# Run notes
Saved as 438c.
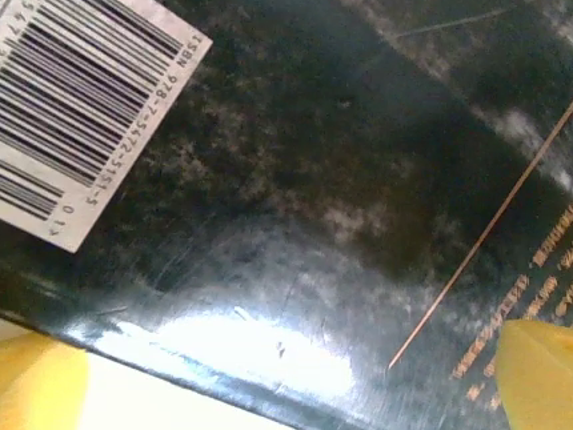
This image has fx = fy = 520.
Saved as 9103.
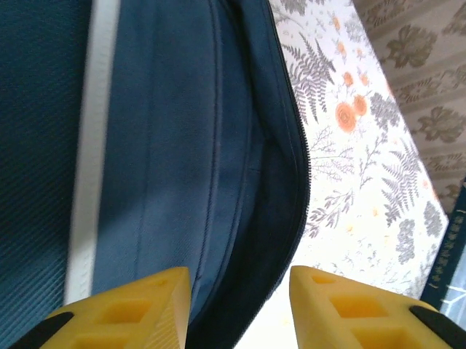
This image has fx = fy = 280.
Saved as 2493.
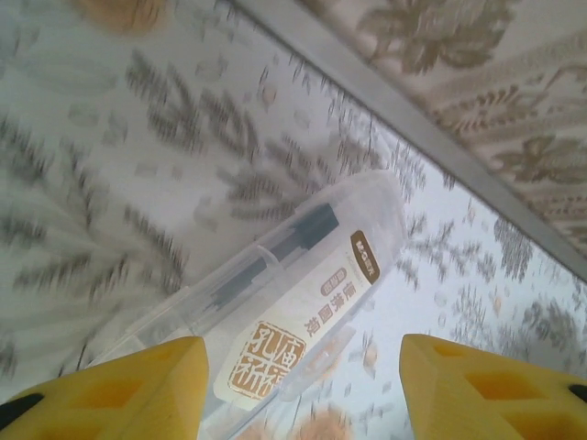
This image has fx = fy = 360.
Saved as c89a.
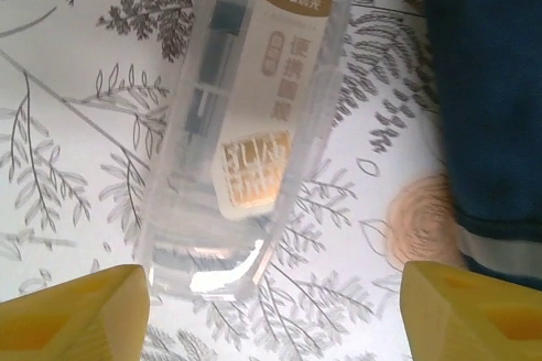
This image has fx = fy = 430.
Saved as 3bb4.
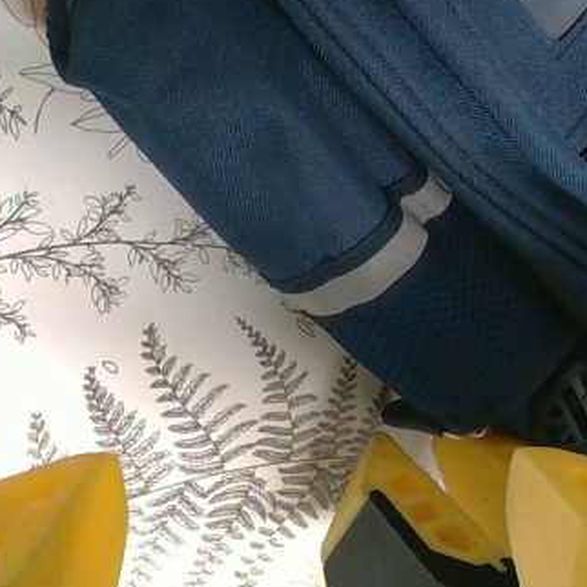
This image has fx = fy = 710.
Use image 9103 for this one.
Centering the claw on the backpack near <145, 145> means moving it 0.046 m to the left and 0.025 m up.
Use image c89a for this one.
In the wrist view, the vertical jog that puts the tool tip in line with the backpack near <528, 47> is 0.043 m up.
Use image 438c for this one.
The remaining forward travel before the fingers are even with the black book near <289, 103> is 0.008 m.
